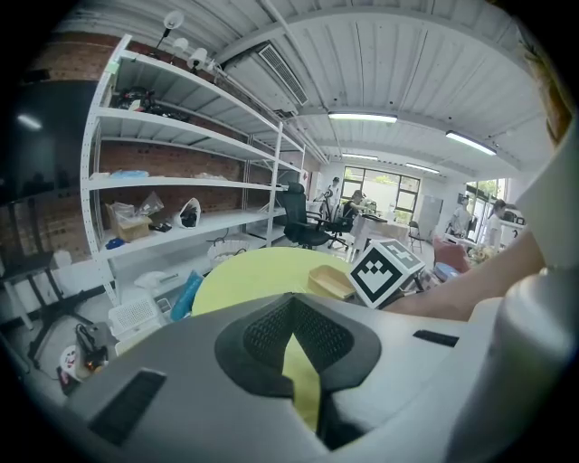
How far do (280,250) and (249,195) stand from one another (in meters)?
2.096

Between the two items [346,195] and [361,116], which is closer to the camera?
[361,116]

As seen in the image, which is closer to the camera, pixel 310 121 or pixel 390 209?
pixel 310 121

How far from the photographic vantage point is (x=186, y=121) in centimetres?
77.2

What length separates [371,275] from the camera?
0.507 ft

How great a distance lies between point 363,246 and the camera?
1.810 metres

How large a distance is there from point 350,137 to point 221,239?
175.78 inches

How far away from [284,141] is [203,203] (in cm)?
169.0

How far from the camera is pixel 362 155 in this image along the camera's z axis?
4071 millimetres

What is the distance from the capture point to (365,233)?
5.756ft

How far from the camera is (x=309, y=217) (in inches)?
90.71

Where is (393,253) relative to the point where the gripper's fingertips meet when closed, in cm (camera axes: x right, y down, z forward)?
(12.4, -2.2, 3.8)

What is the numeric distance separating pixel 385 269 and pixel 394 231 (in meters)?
1.986

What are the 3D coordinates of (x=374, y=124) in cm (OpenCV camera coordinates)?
(202.5, -253.7, 250.1)

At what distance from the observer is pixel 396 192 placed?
506.6cm

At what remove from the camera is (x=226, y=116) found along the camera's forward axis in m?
1.317

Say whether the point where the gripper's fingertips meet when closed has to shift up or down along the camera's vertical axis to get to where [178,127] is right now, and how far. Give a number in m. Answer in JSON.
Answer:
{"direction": "up", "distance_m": 0.790}

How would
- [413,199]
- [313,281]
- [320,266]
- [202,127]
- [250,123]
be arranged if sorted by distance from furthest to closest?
[413,199] → [250,123] → [202,127] → [320,266] → [313,281]

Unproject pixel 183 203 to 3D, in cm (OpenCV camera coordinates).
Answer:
(-134.6, -31.6, 144.3)

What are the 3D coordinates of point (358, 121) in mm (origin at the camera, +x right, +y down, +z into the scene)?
(1659, -2612, 2593)

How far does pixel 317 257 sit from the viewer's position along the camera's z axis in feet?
2.031

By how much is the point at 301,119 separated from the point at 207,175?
309.0 centimetres

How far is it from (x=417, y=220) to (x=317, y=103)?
240.82 inches

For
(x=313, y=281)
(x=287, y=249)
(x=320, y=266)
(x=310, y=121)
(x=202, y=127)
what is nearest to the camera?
(x=313, y=281)

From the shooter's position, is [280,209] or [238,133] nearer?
[238,133]

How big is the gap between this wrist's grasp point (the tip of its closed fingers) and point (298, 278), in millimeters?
366

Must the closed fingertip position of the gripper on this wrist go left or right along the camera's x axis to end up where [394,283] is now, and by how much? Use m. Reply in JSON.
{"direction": "right", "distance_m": 0.113}
